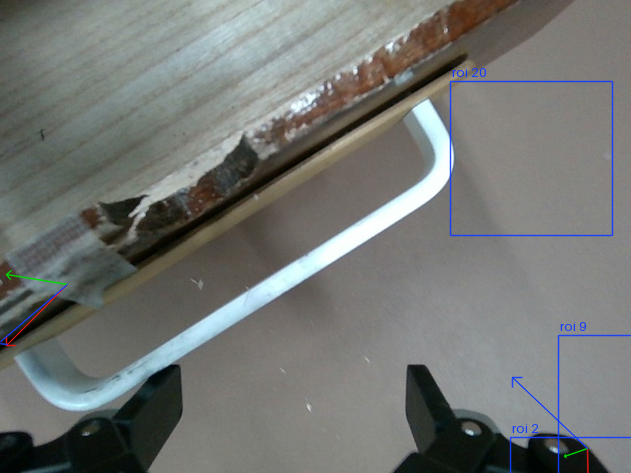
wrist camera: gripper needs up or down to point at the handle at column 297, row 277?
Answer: Up, as the camera sees it.
